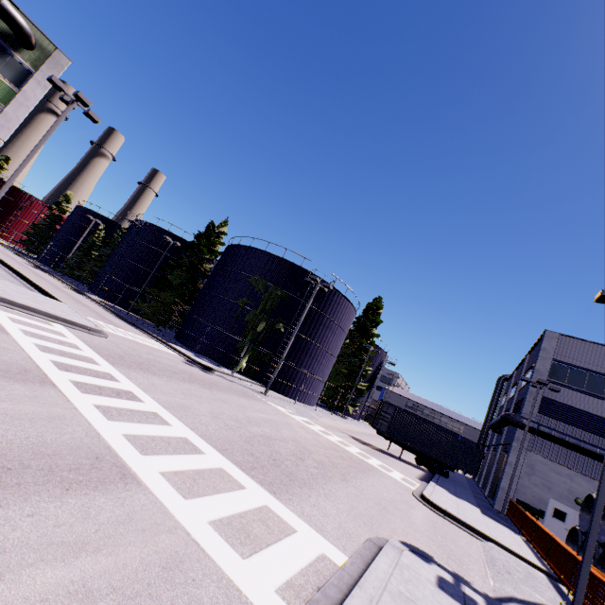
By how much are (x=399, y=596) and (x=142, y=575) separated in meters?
4.02

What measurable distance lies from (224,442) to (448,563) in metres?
6.81

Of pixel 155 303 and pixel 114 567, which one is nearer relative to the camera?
pixel 114 567

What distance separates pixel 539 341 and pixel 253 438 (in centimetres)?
3005

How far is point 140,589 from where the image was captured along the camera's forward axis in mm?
3168

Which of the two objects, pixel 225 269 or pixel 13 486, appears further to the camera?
pixel 225 269

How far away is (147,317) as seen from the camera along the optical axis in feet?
118

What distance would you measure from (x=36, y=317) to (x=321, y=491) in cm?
1330

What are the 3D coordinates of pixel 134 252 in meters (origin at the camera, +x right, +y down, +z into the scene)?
(-23.31, -6.90, 42.03)

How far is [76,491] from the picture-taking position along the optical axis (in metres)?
4.09

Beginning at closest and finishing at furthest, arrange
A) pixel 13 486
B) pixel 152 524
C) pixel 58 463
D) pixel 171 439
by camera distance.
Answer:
pixel 13 486 → pixel 152 524 → pixel 58 463 → pixel 171 439

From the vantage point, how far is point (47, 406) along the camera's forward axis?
5.91 metres

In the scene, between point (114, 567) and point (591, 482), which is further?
point (591, 482)

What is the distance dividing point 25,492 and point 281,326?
25.7m

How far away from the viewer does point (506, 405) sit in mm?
37844

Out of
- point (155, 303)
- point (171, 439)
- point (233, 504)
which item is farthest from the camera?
point (155, 303)

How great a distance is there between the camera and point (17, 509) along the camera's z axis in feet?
11.1

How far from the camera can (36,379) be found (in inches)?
270

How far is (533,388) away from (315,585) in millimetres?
27738

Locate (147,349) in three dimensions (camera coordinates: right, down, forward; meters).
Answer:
(-9.45, 2.86, 18.50)

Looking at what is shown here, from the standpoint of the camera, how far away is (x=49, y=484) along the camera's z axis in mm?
3980

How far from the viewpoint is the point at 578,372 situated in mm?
24312

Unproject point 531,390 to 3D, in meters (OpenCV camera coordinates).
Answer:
(18.78, 7.24, 24.78)
